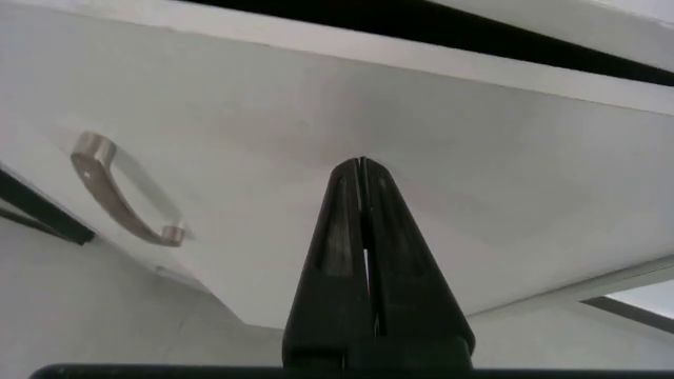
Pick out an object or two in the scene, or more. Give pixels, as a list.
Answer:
- metal handle (110,197)

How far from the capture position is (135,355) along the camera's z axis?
73.2 centimetres

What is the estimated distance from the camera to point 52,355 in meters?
0.716

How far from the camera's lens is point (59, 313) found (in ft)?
2.487

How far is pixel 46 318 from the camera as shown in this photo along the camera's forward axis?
2.466 feet
